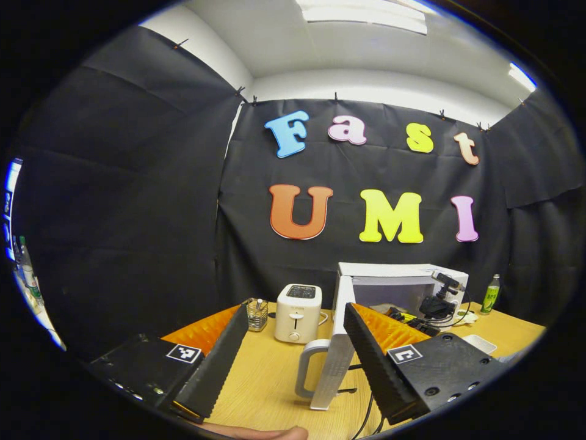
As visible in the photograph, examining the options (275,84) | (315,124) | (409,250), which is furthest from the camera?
(275,84)

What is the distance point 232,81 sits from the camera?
1.000 meters

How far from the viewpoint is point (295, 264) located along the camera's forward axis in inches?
33.23

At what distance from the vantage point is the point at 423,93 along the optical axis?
0.941 metres

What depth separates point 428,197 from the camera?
2.687 ft

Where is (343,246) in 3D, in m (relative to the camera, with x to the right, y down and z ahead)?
(0.229, 0.136, 0.849)

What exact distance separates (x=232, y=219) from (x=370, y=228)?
2.096 feet

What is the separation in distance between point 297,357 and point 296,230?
0.607 m

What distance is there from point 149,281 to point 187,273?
180 mm

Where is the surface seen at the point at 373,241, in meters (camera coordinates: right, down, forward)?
(0.368, 0.110, 0.839)

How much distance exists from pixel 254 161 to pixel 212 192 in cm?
28.1

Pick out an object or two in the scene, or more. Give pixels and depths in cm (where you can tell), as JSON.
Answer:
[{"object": "door", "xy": [337, 341]}, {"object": "counter", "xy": [274, 385]}, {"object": "toaster", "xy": [297, 313], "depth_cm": 42.3}]

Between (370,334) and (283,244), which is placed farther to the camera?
(283,244)

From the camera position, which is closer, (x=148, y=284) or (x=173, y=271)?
(x=148, y=284)

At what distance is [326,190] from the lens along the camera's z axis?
90.9 centimetres

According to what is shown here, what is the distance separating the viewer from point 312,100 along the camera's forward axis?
3.310 ft

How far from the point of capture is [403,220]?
828 millimetres

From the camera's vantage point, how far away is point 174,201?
68.0 centimetres
